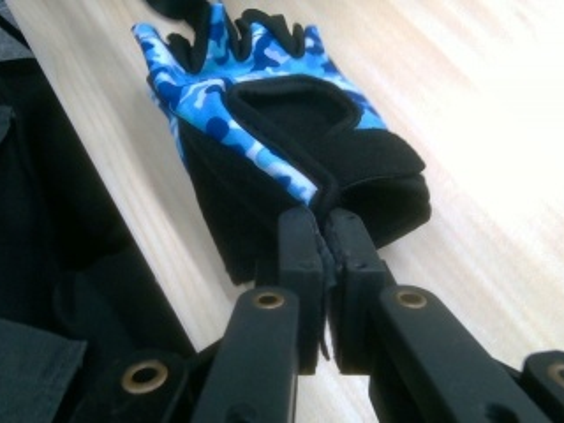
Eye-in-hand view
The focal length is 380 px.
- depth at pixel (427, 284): 16 centimeters
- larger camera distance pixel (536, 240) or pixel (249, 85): Pixel (536, 240)
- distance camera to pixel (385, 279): 7 centimeters
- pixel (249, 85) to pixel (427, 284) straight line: 11 centimeters
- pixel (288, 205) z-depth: 10 centimeters
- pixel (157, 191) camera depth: 16 centimeters
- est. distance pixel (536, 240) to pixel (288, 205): 14 centimeters
